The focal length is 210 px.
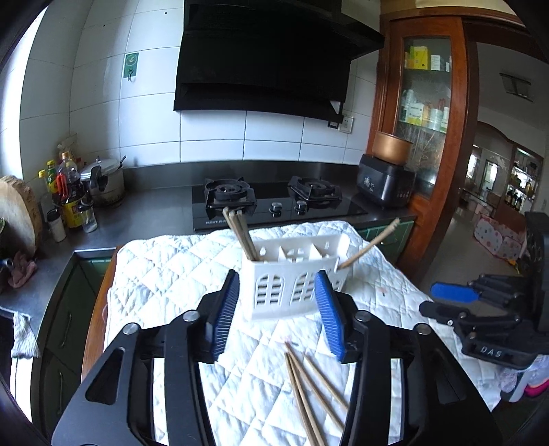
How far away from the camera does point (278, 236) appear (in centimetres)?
62.7

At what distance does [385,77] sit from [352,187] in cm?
81.1

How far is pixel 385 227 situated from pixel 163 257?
92.1 cm

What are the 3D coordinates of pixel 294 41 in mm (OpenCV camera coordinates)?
(87, -878, 749)

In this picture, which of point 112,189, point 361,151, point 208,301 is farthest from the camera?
point 361,151

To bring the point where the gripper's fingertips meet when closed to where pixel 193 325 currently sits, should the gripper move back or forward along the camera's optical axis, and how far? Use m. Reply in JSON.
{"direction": "back", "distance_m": 0.057}

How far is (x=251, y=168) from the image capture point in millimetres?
1099

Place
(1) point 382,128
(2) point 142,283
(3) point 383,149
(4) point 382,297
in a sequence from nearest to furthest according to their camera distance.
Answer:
(2) point 142,283, (4) point 382,297, (3) point 383,149, (1) point 382,128

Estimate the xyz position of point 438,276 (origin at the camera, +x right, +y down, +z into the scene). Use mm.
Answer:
(1619, 547, 1616)

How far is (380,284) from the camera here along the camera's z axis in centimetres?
47.4

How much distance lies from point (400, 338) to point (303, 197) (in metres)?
0.933

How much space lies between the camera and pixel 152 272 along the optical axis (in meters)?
0.426

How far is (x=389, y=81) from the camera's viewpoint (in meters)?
1.025

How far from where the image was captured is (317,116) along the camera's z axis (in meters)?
1.034

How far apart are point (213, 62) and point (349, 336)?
3.354 ft

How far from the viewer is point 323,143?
1.201m

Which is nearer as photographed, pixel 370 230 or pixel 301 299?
pixel 301 299

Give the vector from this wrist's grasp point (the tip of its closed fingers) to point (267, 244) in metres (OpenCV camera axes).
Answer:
(-0.016, 0.003, 0.225)

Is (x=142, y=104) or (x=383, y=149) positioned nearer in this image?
(x=142, y=104)

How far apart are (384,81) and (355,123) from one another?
1.279 feet

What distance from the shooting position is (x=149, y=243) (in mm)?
516

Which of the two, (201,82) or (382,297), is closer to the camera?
(382,297)

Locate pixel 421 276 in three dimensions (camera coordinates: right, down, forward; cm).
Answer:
(100.9, 38.1, 119.1)

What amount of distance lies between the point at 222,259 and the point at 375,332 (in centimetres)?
47.4

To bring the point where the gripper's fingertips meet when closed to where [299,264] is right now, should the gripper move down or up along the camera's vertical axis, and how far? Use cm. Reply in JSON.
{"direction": "down", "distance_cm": 2.9}

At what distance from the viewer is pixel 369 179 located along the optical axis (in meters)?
1.029

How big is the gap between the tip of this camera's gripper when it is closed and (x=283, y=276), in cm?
19.3
